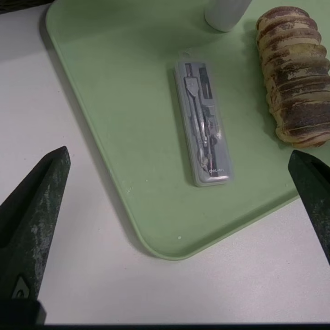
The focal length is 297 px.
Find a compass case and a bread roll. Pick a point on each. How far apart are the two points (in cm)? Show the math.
Compass case: pixel (204, 123), depth ≈ 27.3 cm
Bread roll: pixel (298, 78), depth ≈ 27.8 cm
Offset in the image plane ≈ 10.1 cm
Depth offset = 27.8 − 27.3 = 0.5 cm
Distance = √(offset in the image plane² + depth offset²) = √(10.1² + 0.5²) = 10.1 cm
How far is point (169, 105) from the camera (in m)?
0.284
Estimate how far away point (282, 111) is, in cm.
28.5
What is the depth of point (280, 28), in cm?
29.2
